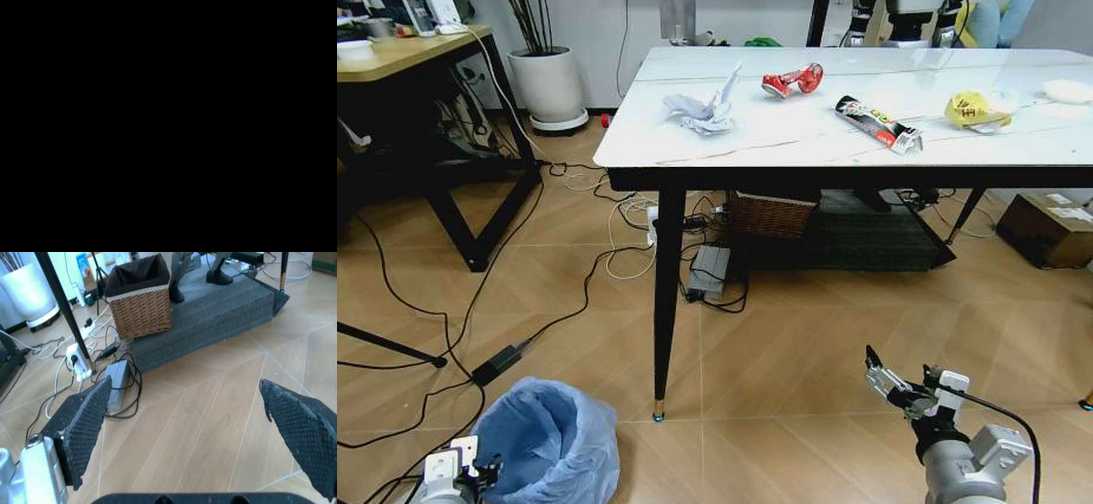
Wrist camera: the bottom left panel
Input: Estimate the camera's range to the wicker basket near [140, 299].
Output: 32.4 inches
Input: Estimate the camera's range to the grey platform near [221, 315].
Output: 34.4 inches
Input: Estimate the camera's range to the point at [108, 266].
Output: 77.5 inches
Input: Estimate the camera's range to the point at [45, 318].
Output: 78.1 inches
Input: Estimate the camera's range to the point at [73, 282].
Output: 88.0 inches
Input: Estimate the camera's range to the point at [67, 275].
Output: 86.5 inches
